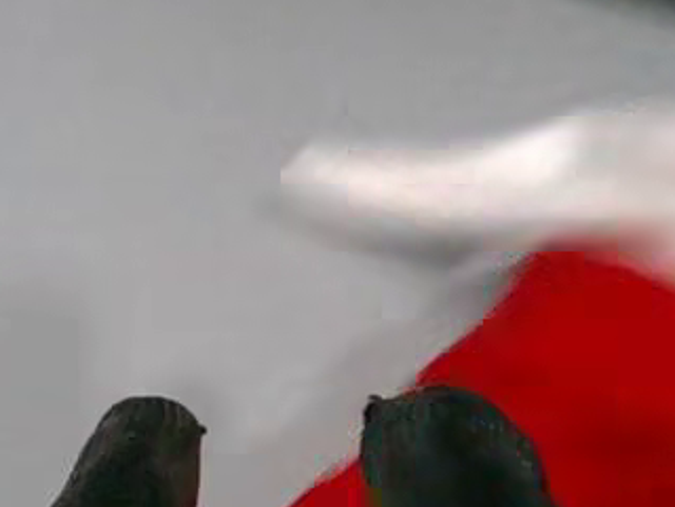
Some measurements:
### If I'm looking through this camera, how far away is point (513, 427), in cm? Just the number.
9.1

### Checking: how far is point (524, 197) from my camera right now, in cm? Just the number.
27.3

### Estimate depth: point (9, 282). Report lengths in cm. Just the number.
23.0

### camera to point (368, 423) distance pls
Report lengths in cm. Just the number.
10.0

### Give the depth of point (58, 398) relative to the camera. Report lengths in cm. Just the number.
20.0

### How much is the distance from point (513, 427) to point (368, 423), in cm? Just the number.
1.8

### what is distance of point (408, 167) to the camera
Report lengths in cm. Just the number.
29.1

